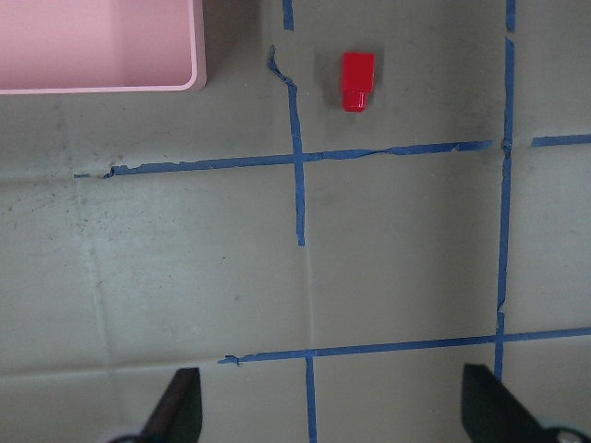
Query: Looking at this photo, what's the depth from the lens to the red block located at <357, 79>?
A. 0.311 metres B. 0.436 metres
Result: B. 0.436 metres
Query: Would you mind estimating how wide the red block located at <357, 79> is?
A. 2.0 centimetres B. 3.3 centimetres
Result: B. 3.3 centimetres
